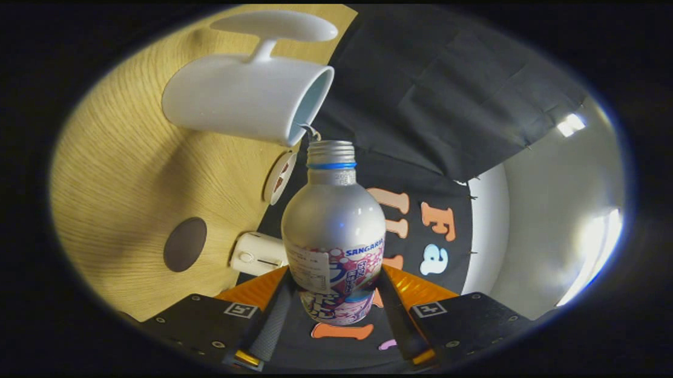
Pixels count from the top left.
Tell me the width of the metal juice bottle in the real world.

approximately 5.9 centimetres

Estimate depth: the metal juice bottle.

approximately 10.0 centimetres

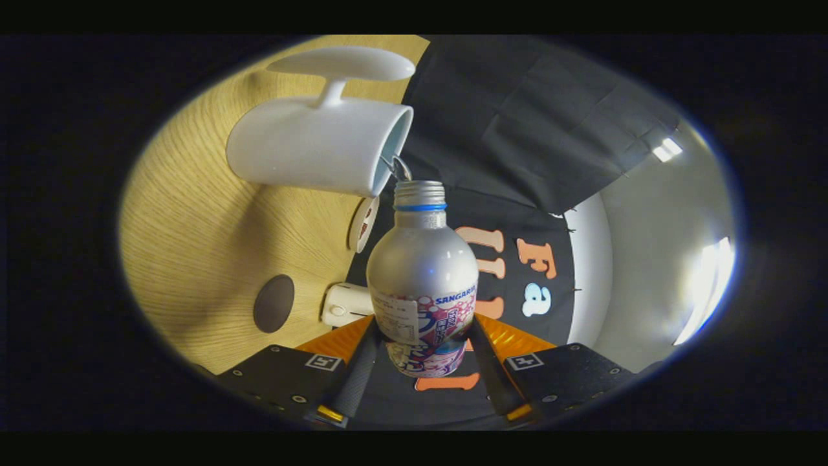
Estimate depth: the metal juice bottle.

approximately 9.8 centimetres

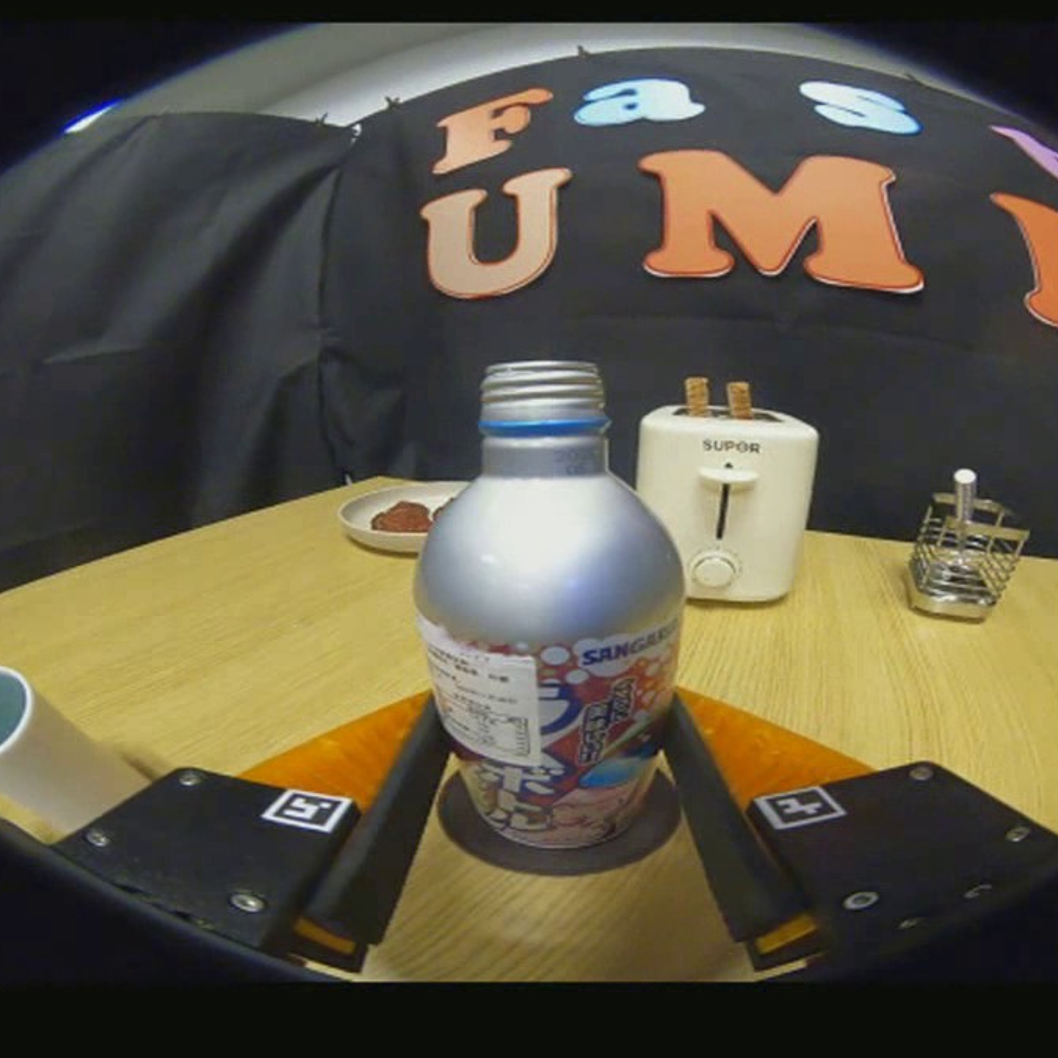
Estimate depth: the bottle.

approximately 9.8 centimetres

